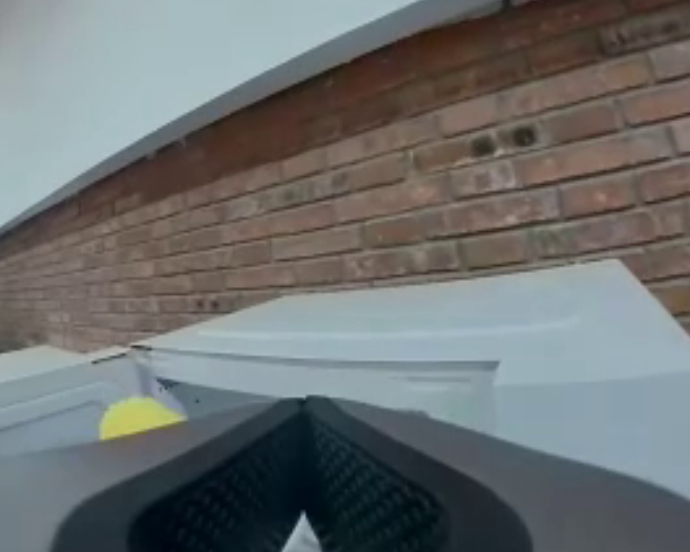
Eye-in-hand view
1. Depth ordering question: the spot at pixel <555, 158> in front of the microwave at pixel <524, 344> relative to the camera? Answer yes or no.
No.
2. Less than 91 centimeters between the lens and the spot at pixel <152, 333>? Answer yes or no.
No.
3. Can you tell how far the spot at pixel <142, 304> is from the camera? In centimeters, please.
122.2 centimeters.
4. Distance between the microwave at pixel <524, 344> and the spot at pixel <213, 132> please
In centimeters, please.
94.6 centimeters.
